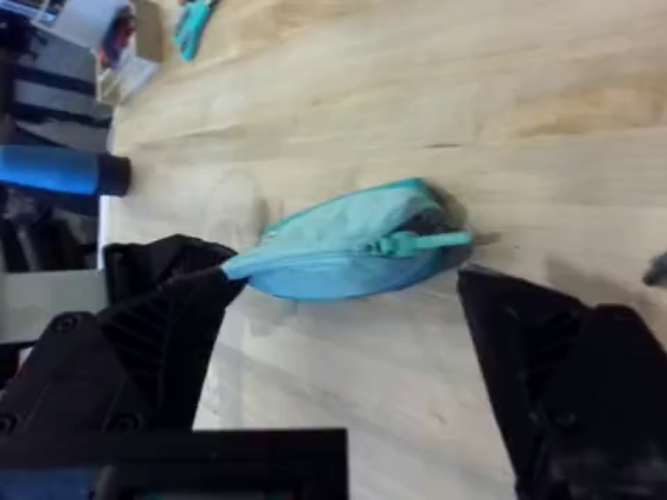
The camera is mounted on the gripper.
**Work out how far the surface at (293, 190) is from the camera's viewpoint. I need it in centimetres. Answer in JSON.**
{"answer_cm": 54.2}

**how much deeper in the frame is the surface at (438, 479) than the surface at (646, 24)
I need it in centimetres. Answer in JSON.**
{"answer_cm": 9.7}

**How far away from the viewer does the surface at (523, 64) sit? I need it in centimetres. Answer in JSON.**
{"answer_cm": 34.8}

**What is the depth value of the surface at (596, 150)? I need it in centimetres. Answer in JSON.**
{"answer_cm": 30.9}

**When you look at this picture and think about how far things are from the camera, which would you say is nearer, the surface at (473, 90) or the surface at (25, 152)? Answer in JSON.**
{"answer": "surface at (473, 90)"}

